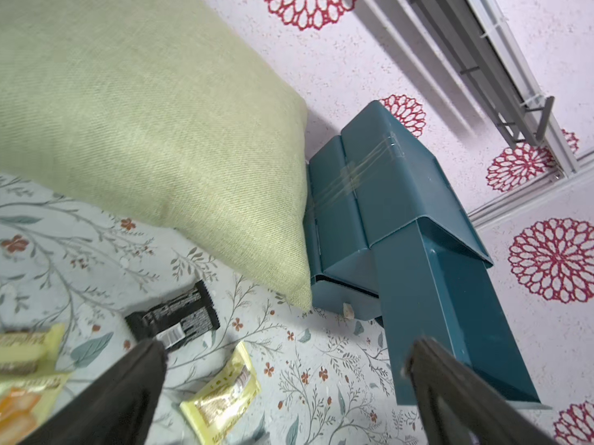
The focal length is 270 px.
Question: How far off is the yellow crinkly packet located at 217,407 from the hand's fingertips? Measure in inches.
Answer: 8.2

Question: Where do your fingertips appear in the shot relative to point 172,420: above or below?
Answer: above

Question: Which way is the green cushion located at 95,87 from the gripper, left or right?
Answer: left

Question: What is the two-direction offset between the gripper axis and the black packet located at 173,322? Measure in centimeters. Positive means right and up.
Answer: (-11.6, -13.0)

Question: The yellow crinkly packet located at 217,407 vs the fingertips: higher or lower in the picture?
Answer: lower

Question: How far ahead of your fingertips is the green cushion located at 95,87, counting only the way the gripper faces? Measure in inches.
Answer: 6.1

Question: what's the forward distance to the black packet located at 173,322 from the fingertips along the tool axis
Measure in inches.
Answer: 4.8

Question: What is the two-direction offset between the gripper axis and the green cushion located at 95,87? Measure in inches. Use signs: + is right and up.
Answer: (-5.8, 2.6)

